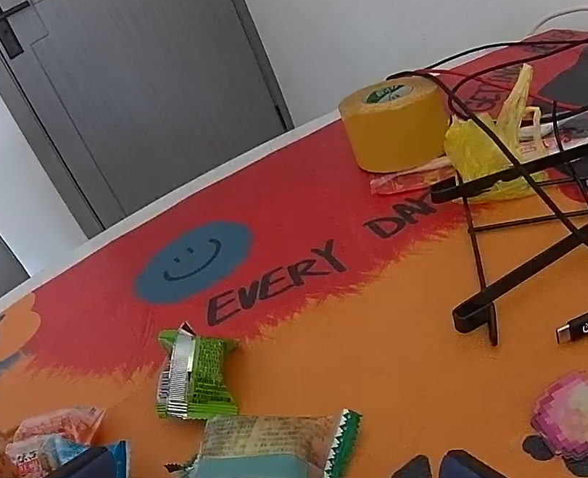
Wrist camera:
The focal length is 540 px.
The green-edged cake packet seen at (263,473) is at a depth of 20.3 cm.
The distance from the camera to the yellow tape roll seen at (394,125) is 38.4 cm.
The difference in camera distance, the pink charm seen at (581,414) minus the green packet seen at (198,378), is -6.7 cm.
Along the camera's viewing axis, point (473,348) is 24.9 cm out.
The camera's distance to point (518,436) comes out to 20.2 cm.
